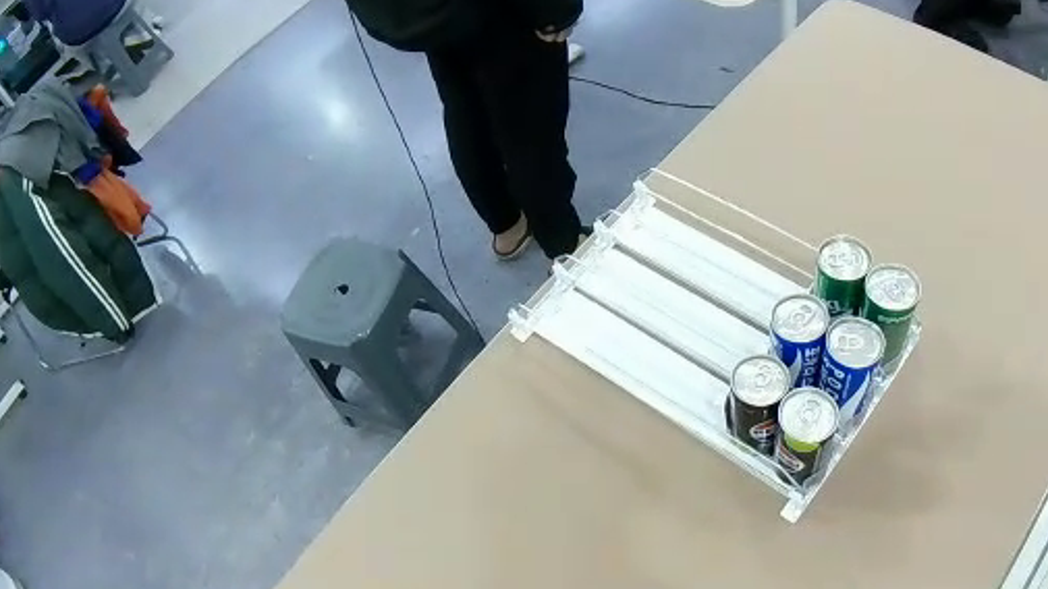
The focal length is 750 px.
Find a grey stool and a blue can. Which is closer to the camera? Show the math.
Grey stool: pixel (347, 312), depth ≈ 149.0 cm
Blue can: pixel (800, 322), depth ≈ 63.6 cm
Compare the depths: 63.6 < 149.0
Answer: blue can
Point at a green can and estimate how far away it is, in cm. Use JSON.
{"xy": [891, 285], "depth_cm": 64.1}
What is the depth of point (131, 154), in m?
1.985
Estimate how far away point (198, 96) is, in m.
2.760
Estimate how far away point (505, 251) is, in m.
1.988
